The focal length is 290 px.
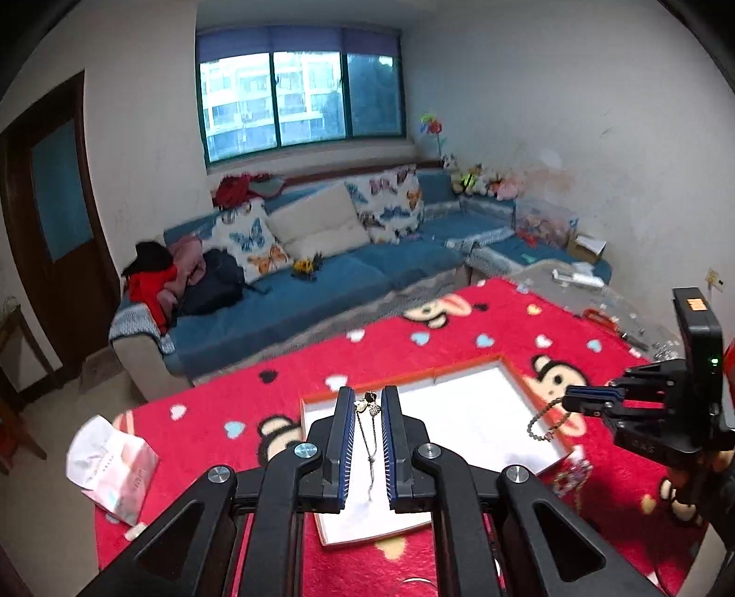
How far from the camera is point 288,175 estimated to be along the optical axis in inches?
87.85

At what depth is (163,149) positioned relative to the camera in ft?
4.117

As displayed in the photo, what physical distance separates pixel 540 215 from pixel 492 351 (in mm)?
1724

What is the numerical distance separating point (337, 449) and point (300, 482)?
0.016 meters

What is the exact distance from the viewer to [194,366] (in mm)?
1005

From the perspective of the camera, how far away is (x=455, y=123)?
221.8 cm

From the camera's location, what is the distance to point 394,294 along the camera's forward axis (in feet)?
4.782

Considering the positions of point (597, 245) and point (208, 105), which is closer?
point (597, 245)

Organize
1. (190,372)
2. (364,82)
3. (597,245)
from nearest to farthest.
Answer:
1. (190,372)
2. (597,245)
3. (364,82)

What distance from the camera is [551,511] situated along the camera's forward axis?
1.79 inches

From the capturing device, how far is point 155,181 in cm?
131.3

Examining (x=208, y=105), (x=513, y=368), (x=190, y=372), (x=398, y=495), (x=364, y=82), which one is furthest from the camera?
(x=364, y=82)

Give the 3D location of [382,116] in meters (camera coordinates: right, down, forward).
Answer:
(0.155, -1.946, 2.624)

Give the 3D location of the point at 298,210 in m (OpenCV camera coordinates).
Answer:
(-0.417, -0.538, 1.661)

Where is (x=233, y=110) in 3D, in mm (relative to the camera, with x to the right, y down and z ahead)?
(-1152, -1652, 1895)

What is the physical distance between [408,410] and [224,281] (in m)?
1.170

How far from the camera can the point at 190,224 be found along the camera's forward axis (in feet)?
4.819

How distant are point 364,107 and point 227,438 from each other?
3049mm

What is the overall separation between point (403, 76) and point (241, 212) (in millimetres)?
2470

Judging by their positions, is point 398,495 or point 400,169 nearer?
point 398,495

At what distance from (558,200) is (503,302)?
1.684 metres

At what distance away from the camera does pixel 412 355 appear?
49.0cm

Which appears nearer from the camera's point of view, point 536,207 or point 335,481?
point 335,481
